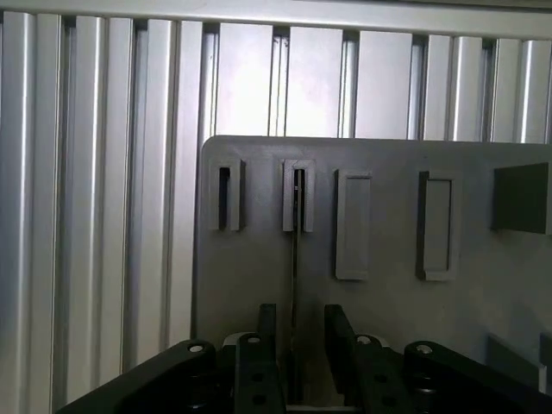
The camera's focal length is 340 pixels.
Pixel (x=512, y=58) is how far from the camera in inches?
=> About 7.6 in from the camera.
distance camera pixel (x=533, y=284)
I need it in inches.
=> Close to 7.4 in.
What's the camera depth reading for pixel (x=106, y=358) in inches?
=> The camera is 7.6 in from pixel (x=106, y=358).
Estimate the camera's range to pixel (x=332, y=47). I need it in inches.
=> The camera is 7.5 in from pixel (x=332, y=47).
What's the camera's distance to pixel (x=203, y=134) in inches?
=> Roughly 7.6 in from the viewpoint.
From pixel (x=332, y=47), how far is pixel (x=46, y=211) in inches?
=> About 7.4 in apart.
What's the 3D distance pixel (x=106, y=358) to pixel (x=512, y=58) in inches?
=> About 11.5 in.
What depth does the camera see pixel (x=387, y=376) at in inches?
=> Its depth is about 3.3 in.
